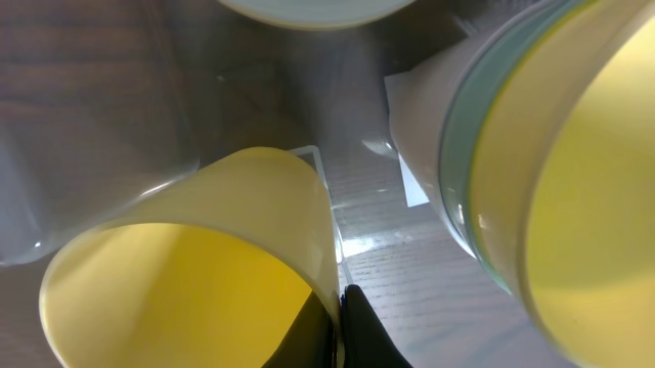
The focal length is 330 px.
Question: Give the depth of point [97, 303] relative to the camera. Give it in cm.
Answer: 9.7

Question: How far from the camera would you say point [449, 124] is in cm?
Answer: 8.4

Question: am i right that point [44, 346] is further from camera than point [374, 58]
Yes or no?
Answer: yes

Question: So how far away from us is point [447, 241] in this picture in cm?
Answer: 20.0

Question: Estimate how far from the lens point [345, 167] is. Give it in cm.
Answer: 18.0

